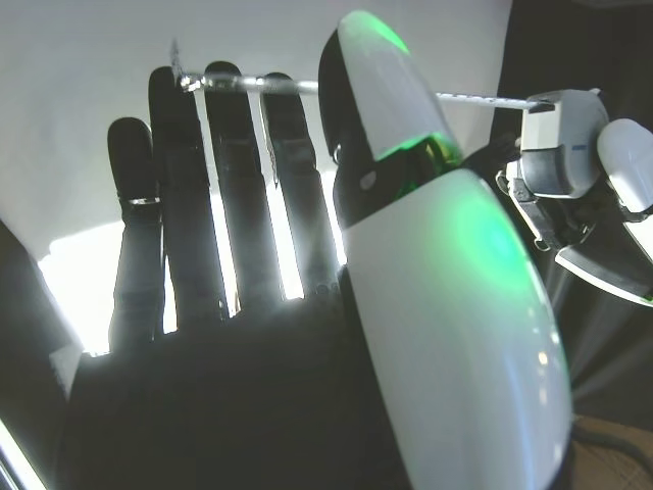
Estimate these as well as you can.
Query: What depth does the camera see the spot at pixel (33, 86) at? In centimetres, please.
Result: 21.0 centimetres
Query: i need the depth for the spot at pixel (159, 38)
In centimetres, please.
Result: 23.1 centimetres
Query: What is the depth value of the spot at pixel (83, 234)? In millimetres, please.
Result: 272 millimetres
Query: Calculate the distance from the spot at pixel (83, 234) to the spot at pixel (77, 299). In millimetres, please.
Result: 82 millimetres
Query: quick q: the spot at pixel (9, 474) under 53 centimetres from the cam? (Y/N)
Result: Y
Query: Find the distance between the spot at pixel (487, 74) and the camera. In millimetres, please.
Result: 383 millimetres
